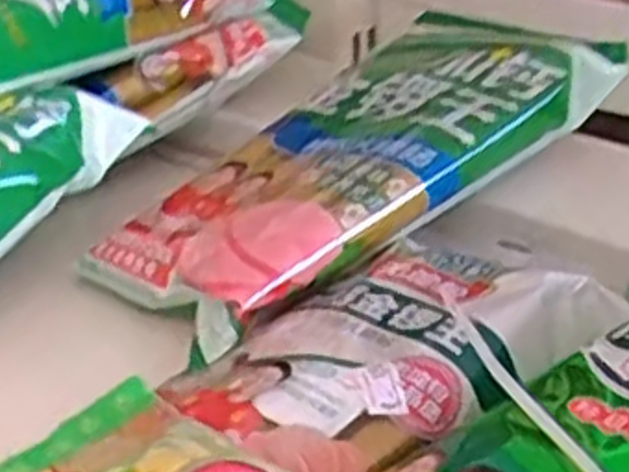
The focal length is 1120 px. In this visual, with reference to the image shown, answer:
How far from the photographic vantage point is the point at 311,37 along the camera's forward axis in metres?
0.61

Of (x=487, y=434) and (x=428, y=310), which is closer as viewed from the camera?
(x=487, y=434)

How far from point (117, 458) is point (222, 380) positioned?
0.06 meters

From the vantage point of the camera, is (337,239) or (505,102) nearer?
(337,239)

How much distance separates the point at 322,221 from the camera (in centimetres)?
39.0

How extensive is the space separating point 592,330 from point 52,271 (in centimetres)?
21.7

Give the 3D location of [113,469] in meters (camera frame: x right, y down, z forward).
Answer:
(-0.051, 0.059, 0.283)

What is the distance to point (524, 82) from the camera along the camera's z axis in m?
0.44

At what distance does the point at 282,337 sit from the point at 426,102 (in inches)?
5.23

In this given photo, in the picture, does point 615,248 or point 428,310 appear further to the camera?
point 615,248

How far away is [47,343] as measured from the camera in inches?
17.73

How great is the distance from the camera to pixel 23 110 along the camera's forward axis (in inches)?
16.79

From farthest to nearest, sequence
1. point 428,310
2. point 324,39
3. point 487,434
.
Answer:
point 324,39 > point 428,310 > point 487,434

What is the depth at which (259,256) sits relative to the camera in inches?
15.01

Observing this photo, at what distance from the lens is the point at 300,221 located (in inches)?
15.43

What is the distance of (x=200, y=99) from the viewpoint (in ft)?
1.72

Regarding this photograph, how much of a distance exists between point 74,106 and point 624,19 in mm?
247

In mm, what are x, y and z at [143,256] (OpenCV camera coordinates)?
(-62, 7, 409)

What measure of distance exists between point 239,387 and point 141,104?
0.726 ft

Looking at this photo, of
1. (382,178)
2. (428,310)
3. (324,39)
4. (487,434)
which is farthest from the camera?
(324,39)

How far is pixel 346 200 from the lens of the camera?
1.294 ft

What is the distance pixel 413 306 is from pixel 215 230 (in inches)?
3.15

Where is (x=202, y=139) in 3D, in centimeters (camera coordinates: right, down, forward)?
(-5.5, -4.7, 55.2)
